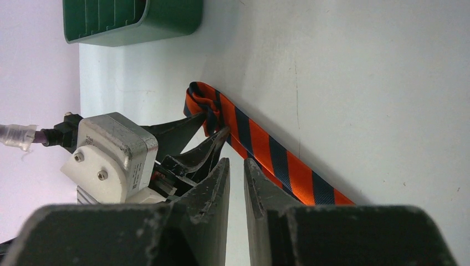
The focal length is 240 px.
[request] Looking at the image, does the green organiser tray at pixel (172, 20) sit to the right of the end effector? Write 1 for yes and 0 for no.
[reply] 0
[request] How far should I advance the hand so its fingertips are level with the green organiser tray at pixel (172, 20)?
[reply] Approx. 205 millimeters.
